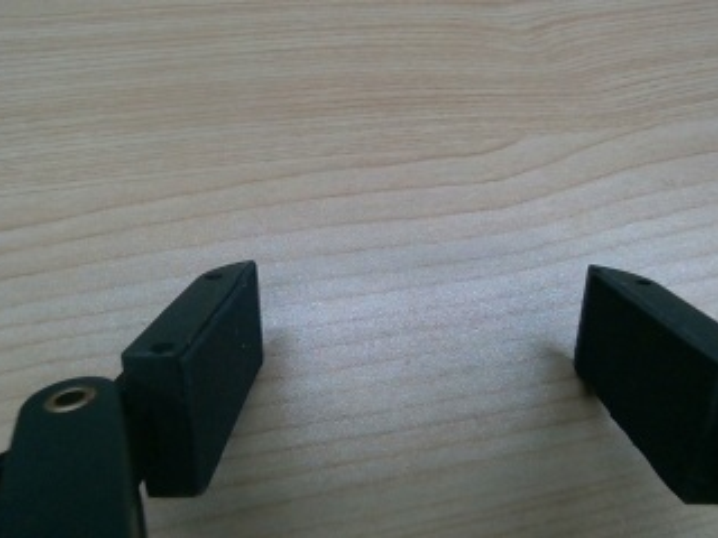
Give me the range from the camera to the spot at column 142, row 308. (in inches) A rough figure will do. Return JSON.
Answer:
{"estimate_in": 5}
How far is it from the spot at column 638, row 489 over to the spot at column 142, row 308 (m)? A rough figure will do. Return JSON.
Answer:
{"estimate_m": 0.11}
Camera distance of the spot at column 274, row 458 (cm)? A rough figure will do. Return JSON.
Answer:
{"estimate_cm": 10}
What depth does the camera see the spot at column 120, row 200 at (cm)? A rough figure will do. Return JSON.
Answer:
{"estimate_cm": 13}
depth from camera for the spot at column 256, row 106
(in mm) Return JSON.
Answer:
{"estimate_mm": 146}
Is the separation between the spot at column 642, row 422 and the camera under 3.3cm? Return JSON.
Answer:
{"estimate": false}
